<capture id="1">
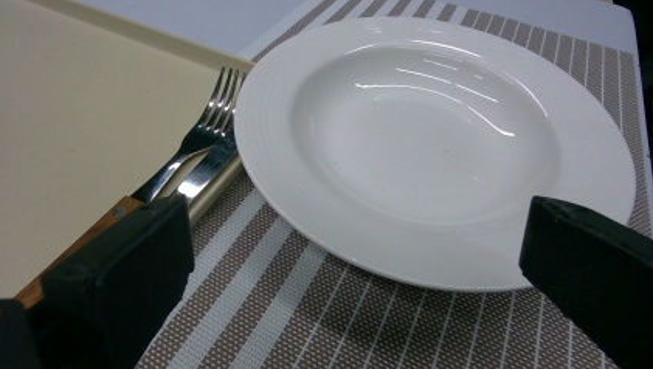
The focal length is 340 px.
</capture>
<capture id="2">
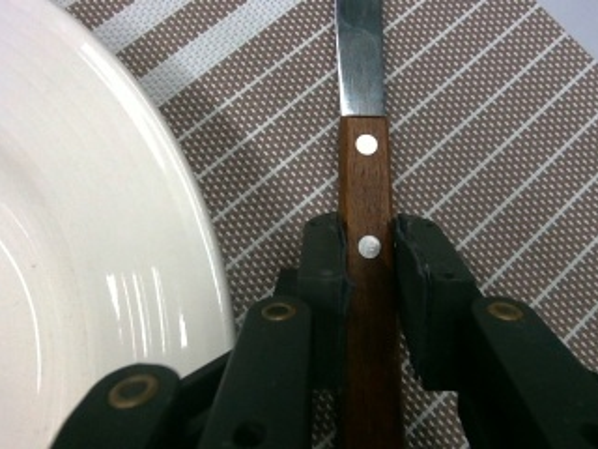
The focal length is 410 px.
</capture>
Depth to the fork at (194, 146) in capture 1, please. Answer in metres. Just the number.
0.206
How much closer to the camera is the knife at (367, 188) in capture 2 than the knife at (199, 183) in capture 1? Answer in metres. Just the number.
0.091
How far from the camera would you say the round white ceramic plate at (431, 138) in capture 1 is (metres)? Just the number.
0.214
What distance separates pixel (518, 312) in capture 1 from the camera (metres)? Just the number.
0.155
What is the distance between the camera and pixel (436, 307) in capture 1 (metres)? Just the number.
0.155
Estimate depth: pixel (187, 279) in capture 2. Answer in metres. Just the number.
0.078
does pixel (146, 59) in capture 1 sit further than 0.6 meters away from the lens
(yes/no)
No
